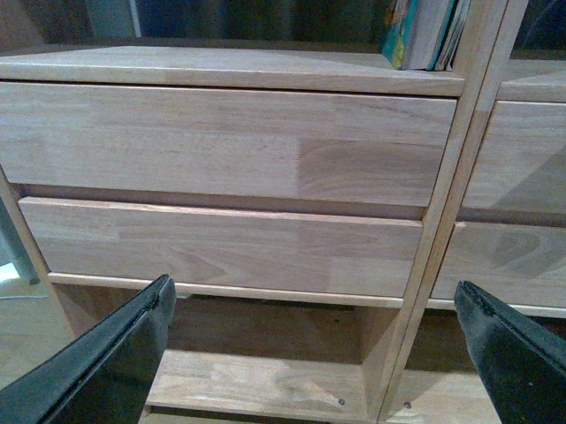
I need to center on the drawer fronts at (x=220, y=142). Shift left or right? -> Left.
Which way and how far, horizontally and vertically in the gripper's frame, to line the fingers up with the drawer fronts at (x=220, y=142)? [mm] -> Left: 79 mm, down: 59 mm.
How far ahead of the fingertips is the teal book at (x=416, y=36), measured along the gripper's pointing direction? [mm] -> 338 mm.
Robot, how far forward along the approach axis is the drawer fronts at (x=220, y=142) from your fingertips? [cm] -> 31.5 cm.
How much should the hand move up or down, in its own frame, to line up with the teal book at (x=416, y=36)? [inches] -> Up: 1.9 in.
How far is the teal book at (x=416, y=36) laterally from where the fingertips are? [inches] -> Right: 5.3 in.
